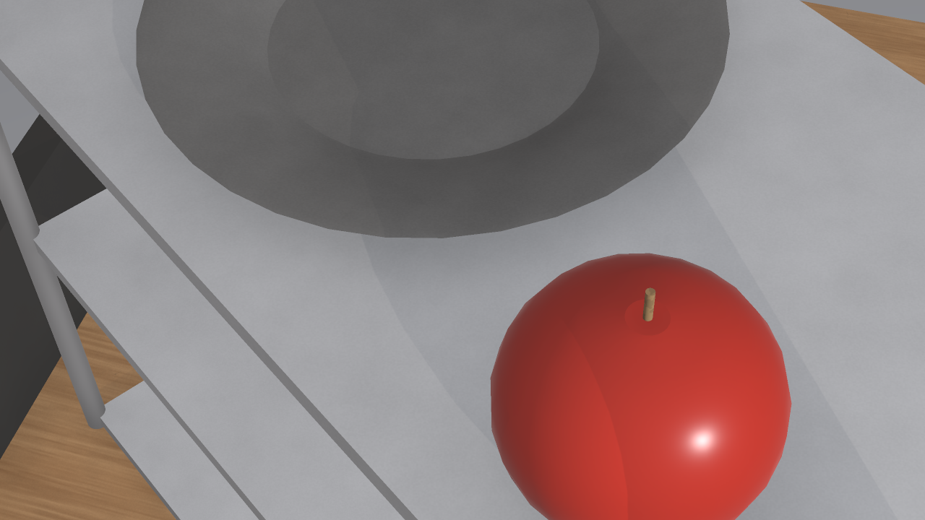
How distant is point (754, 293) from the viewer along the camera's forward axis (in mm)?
476

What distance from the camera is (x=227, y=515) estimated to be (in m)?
0.763

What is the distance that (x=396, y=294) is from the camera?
1.573 feet

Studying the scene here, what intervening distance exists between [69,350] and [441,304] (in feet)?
1.112

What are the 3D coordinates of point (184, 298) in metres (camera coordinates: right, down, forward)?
(-0.122, 0.017, 0.667)

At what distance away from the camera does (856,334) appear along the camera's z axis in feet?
1.524

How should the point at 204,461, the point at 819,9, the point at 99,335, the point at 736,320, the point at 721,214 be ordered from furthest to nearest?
the point at 819,9
the point at 99,335
the point at 204,461
the point at 721,214
the point at 736,320

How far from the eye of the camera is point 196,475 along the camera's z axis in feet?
2.555

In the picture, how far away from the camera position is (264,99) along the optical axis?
0.528 m

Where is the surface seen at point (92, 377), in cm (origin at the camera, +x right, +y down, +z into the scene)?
(-19.1, 6.1, 78.2)

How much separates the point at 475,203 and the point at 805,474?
5.26 inches

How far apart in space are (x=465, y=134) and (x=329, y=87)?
0.177ft

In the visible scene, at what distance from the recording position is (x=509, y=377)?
390 millimetres

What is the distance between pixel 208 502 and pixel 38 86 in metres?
0.291

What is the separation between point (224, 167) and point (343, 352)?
78 millimetres

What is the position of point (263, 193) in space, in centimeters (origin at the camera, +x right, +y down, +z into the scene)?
(-6.4, -2.2, 48.8)

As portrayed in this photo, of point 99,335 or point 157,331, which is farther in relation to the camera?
point 99,335

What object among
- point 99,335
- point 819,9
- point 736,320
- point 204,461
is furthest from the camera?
point 819,9

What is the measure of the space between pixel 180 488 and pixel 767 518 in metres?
0.421

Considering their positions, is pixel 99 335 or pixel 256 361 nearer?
pixel 256 361

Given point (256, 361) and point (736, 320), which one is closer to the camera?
point (736, 320)

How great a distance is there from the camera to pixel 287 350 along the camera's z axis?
18.36 inches

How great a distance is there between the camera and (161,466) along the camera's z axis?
30.82 inches
